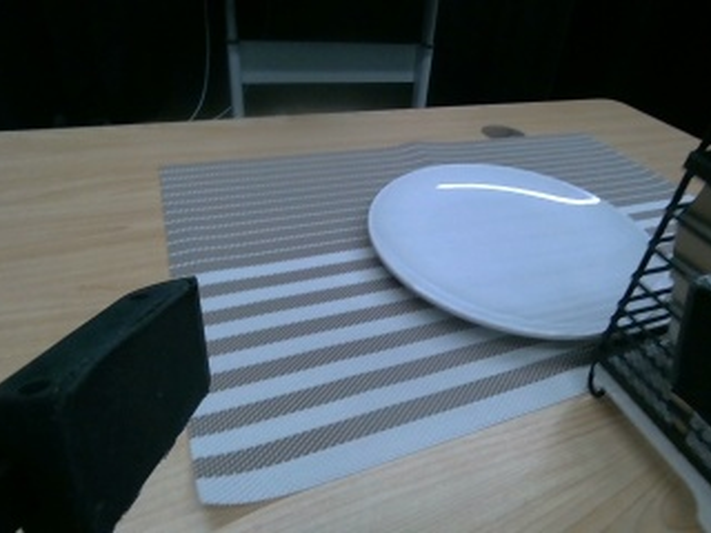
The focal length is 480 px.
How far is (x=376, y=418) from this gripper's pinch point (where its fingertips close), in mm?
126

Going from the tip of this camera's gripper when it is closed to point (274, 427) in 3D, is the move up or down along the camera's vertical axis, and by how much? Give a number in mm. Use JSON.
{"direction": "down", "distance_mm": 63}

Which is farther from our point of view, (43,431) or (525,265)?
(525,265)

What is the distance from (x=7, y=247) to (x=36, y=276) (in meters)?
0.038

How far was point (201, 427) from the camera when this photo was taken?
0.699 ft

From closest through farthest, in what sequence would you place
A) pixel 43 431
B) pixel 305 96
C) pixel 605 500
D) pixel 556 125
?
pixel 43 431 → pixel 605 500 → pixel 556 125 → pixel 305 96

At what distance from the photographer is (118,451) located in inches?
2.62

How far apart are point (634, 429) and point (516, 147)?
1.087 feet

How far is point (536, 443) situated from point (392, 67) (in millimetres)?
1844

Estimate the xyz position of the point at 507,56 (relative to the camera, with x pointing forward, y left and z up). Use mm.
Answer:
(2265, -734, 1011)

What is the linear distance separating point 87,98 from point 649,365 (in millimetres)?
2043

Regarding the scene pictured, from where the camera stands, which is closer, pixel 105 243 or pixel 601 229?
pixel 105 243

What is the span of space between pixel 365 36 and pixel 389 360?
75.92 inches

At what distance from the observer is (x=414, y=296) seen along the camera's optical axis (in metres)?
0.290

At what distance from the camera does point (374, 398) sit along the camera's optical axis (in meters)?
0.230

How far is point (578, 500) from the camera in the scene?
0.194 meters

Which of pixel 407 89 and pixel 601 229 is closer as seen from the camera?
pixel 601 229

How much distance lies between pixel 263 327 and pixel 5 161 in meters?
0.278

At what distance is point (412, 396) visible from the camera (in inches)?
9.13

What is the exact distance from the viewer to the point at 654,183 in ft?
1.457

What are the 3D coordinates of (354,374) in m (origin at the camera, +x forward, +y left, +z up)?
(0.241, 0.000, -0.054)

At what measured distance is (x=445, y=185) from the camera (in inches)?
15.13

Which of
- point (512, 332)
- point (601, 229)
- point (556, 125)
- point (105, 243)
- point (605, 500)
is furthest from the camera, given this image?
point (556, 125)

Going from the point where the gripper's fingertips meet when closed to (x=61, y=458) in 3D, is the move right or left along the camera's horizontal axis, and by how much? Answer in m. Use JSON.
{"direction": "left", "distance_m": 0.052}

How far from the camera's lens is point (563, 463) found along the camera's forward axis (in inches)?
8.18

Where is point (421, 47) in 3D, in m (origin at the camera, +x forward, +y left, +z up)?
(1.835, -0.254, 0.841)

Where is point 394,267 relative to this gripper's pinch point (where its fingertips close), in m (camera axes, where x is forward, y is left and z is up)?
(0.173, -0.005, 0.007)
